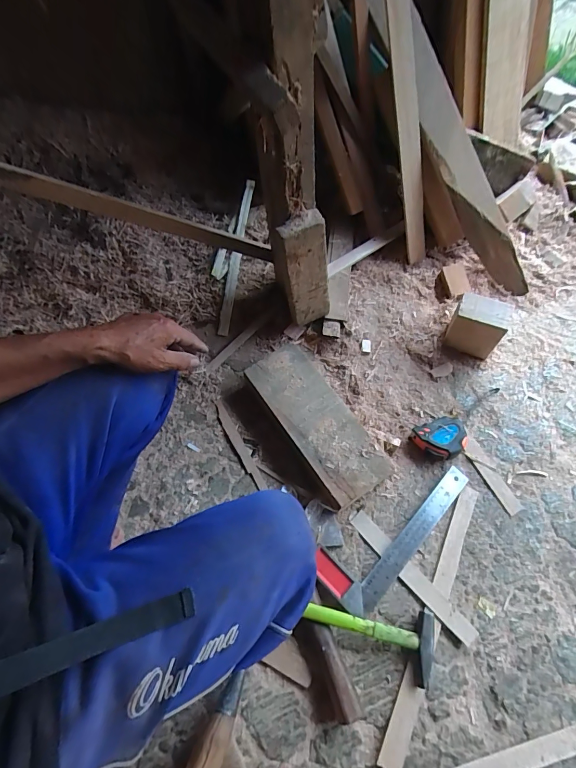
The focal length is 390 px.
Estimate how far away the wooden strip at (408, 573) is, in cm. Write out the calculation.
Opposite edges: (352, 516), (475, 641)
Real span ≈ 27.7 cm
Apparent span = √((475 - 352)² + (641 - 516)²) = 175 px
Distance = focal length × real span / apparent span = 390 × 27.7 / 175 = 61.7 cm
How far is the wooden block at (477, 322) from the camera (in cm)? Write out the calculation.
Opposite edges: (493, 298), (469, 356)
Real span ≈ 12.5 cm
Apparent span = √((493 - 469)² + (356 - 298)²) = 63 px
Distance = focal length × real span / apparent span = 390 × 12.5 / 63 = 77.4 cm
